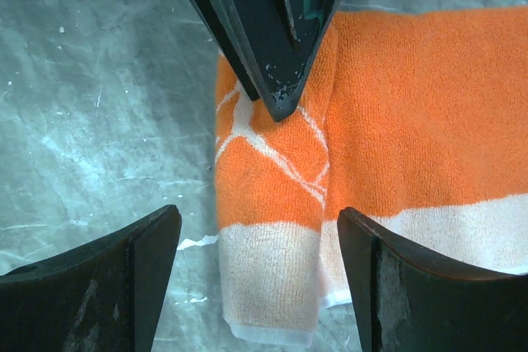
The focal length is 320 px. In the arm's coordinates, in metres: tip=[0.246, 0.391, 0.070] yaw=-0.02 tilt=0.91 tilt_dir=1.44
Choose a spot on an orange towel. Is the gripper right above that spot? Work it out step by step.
Orange towel: pixel (425, 138)
Going straight down, the gripper lands at: (256, 213)
Offset right in the image ≈ 0.108 m
Offset up in the image ≈ 0.042 m
Image right, in the arm's axes = (cos(yaw), sin(yaw)) = (cos(-0.02), sin(-0.02)) = (1.000, -0.020)
Image up, in the arm's axes = (-sin(yaw), cos(yaw)) = (0.020, 1.000)
Move = offset right · image right + offset up · image up = 0.108 · (1.000, -0.020) + 0.042 · (0.020, 1.000) = (0.109, 0.040) m
New position = tip + move = (0.246, 0.391) + (0.109, 0.040) = (0.355, 0.431) m
Length of the move = √(0.109² + 0.040²) = 0.116 m
Lined up (within 0.02 m)? 0.116 ≥ 0.02, so no
